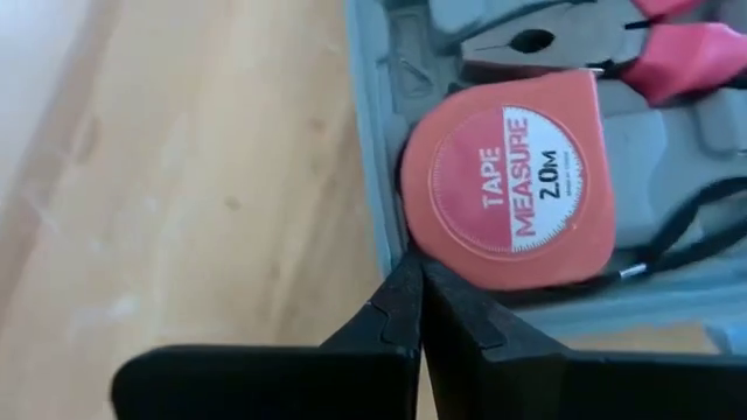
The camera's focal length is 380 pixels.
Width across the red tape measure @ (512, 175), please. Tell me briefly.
Width-wise, the red tape measure @ (512, 175) comes in at 5 centimeters.
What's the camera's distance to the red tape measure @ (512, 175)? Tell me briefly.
The distance from the camera to the red tape measure @ (512, 175) is 10 centimeters.
